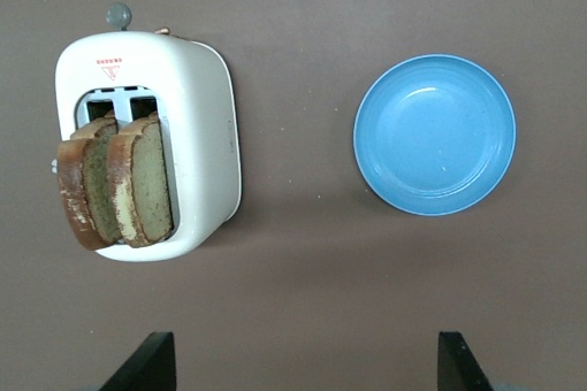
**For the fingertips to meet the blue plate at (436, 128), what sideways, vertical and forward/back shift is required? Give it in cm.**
right: 13.6 cm; up: 8.3 cm; forward: 40.8 cm

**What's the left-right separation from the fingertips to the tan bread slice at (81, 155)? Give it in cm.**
left: 19.5 cm

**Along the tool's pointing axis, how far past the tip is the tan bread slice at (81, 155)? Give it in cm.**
19.6 cm

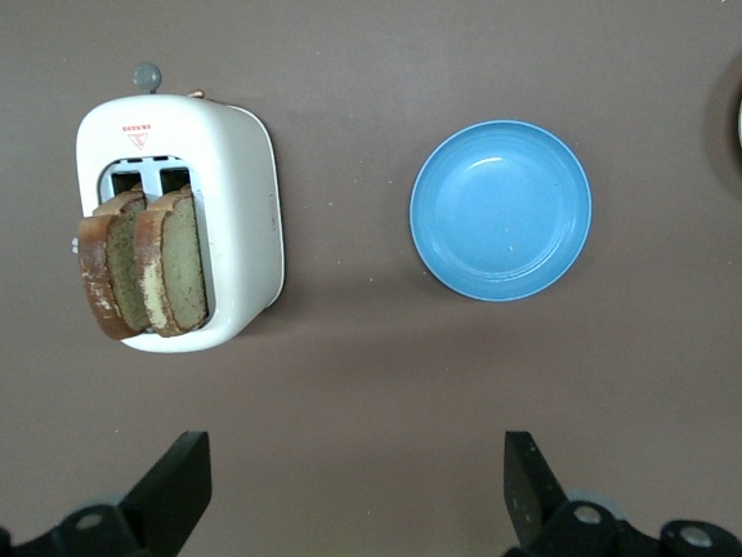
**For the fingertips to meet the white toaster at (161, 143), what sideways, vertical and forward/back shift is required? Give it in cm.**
left: 17.7 cm; up: 13.0 cm; forward: 25.4 cm

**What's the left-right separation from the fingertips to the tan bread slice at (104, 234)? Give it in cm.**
left: 19.6 cm

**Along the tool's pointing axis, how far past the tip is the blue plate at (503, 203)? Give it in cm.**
40.8 cm

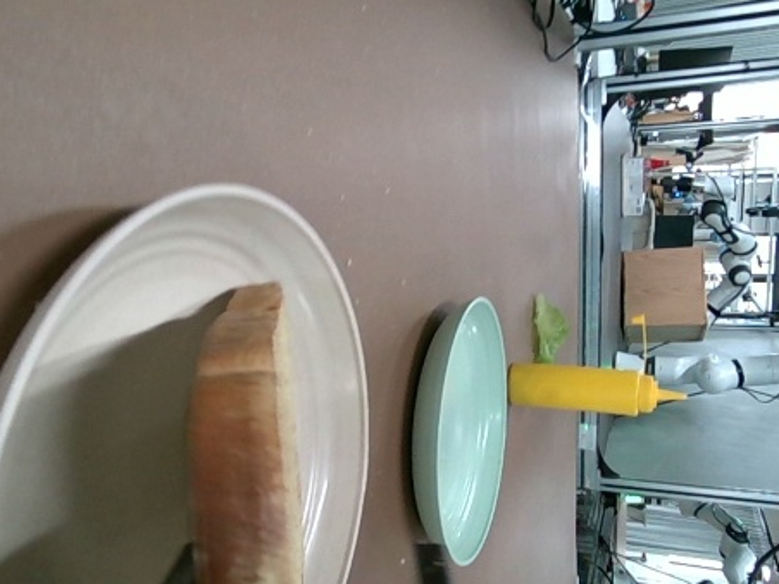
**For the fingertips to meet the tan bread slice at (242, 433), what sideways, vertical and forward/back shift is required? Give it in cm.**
left: 1.1 cm; up: 4.5 cm; back: 3.4 cm

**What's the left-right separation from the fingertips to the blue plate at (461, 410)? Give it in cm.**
right: 9.5 cm

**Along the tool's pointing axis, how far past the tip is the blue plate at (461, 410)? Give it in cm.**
38.1 cm

